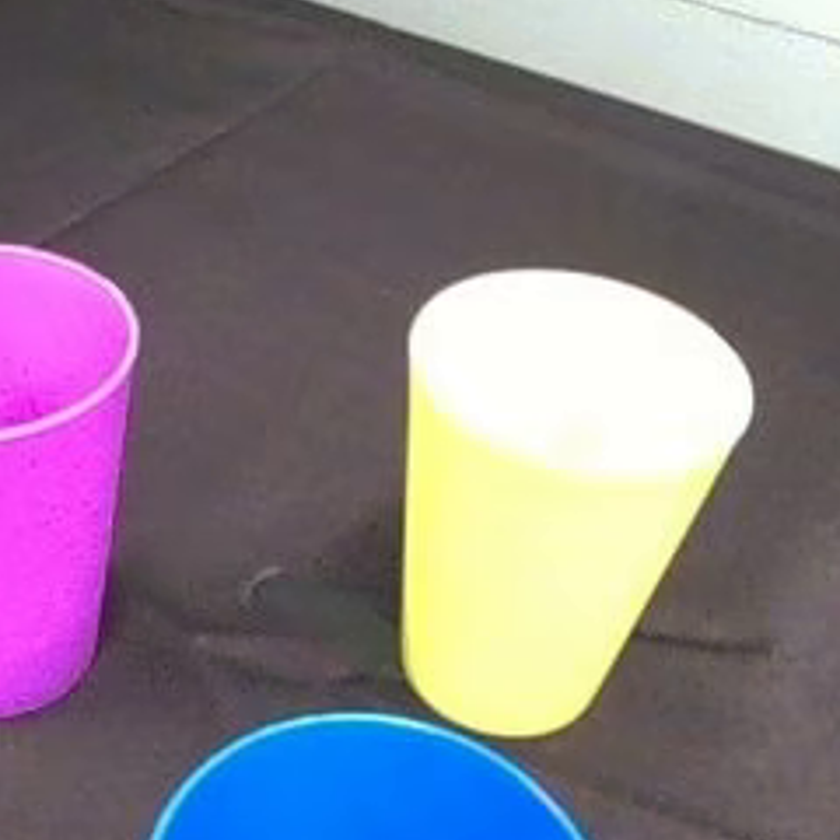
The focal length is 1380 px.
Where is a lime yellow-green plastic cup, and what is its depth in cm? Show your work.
Pixel: (582, 411)
Edge pixels: (570, 720), (584, 273)
Span in pixels = sqrt((584 - 570)**2 + (720 - 273)**2) = 447 px
Actual span ~ 9.3 cm
Depth = focal length * actual span / span in pixels = 1380 * 9.3 / 447 = 28.7 cm
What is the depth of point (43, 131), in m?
0.49
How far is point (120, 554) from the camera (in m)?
0.33
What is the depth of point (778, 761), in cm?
29.6
